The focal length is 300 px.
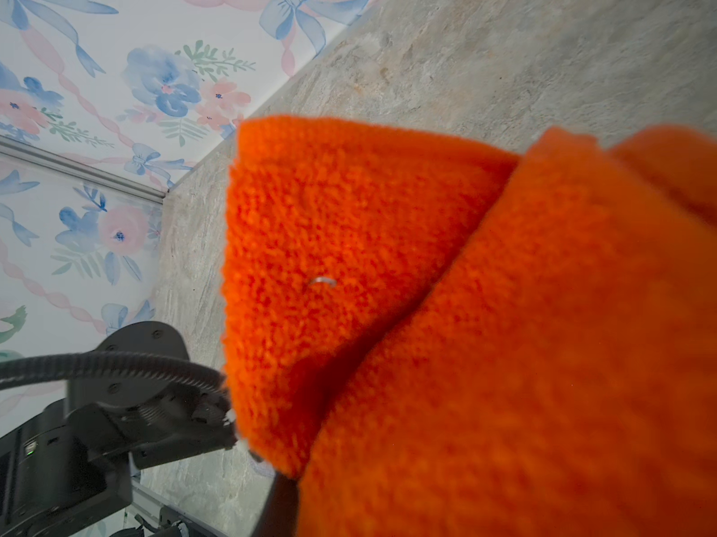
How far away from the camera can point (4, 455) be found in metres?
0.195

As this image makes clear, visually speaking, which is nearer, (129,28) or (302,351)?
(302,351)

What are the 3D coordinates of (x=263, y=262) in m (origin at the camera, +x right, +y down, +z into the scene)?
(-0.020, -0.001, 0.059)

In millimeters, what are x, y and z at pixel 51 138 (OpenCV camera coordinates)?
(-731, -289, 637)

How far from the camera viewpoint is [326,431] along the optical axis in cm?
6.4

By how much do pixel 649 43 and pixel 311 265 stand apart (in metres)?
0.370

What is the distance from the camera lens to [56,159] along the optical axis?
0.689 m

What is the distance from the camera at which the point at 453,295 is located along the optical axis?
63 mm

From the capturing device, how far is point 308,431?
6.5cm

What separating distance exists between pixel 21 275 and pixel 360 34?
0.867 meters

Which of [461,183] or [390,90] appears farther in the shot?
[390,90]

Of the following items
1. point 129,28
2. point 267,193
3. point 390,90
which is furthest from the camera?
point 129,28

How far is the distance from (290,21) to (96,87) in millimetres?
415

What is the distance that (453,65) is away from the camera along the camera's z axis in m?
0.377

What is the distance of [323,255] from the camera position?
0.061 m

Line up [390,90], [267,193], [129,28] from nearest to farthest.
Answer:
[267,193] < [390,90] < [129,28]

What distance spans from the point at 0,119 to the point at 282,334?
976 millimetres

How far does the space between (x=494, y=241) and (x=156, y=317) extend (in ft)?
3.002

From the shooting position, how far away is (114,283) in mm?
756

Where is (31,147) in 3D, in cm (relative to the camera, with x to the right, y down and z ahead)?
(-80.5, -27.8, 65.3)

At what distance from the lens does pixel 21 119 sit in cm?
58.1

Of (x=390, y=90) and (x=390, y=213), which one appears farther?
(x=390, y=90)
